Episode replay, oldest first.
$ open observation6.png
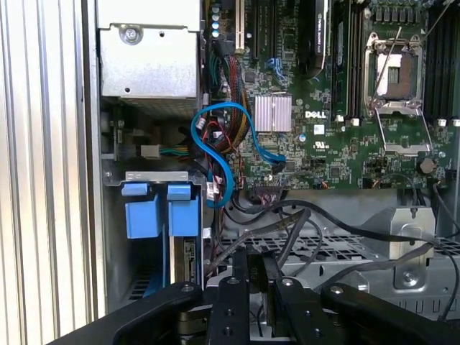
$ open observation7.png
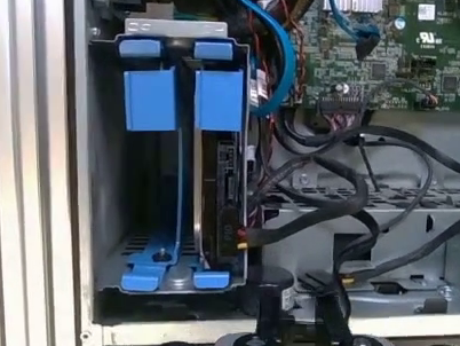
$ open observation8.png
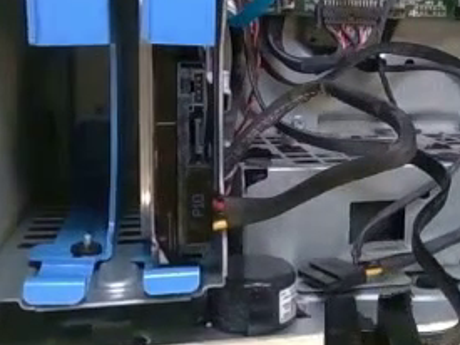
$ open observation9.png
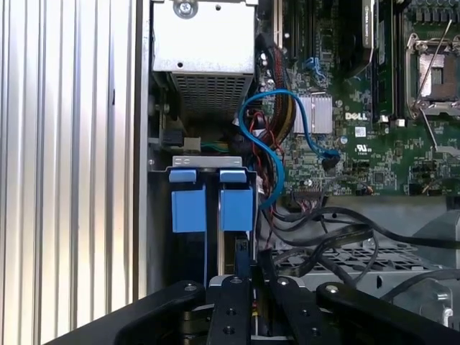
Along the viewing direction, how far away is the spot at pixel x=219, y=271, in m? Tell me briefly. The camera is 0.187 m from the spot at pixel x=219, y=271.
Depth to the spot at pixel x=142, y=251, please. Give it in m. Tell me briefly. About 0.168 m from the camera.
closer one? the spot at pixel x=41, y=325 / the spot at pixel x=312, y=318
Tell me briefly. I'd say the spot at pixel x=312, y=318.
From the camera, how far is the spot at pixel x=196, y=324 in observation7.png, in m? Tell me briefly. Roughly 0.199 m.
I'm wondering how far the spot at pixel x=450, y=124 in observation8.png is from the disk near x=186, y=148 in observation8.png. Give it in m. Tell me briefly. Roughly 0.210 m.
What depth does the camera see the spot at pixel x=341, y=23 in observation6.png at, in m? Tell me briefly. The camera is 0.327 m from the spot at pixel x=341, y=23 in observation6.png.
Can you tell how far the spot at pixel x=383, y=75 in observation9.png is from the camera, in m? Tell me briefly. Roughly 0.314 m from the viewpoint.
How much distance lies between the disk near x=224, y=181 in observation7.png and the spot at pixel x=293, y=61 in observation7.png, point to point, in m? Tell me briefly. Around 0.075 m.
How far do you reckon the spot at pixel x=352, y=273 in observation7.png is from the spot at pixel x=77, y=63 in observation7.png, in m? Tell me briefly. Somewhere around 0.186 m.
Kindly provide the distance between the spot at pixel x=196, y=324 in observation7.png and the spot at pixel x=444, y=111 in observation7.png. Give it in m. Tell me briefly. Looks like 0.262 m.
